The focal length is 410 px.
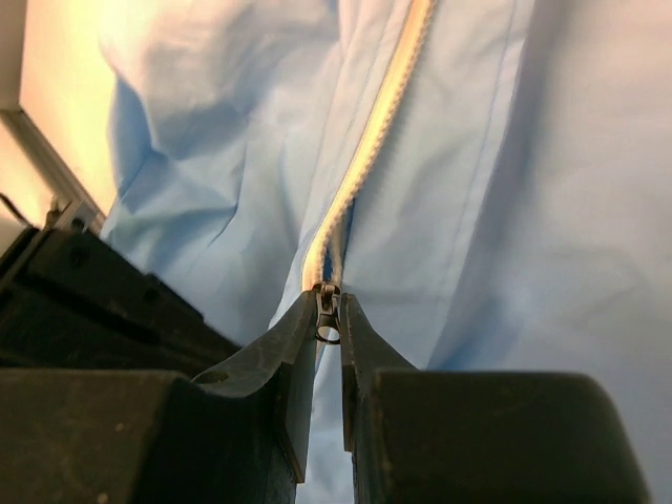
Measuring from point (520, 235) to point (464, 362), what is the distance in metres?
0.06

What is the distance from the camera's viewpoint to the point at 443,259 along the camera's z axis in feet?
0.56

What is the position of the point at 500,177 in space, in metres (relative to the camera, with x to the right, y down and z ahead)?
(0.065, -0.030, 0.172)

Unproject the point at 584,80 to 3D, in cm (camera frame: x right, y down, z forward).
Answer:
(9.0, -6.4, 15.4)

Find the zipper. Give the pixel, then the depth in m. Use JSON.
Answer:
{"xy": [373, 147], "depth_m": 0.161}

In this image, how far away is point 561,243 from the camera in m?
0.17

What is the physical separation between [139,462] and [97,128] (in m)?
0.43

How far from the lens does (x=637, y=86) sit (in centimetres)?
14.6

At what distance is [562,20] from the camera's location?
152mm

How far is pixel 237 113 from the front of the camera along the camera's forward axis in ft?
0.79

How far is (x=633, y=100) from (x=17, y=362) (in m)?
0.24

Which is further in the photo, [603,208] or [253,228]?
[253,228]

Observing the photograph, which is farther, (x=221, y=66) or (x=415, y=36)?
(x=221, y=66)

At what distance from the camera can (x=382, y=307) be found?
0.588 ft

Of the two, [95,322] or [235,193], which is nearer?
[95,322]

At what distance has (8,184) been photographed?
0.52 metres

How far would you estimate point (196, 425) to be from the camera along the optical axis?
0.140 ft

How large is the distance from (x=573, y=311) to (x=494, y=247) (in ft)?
0.14
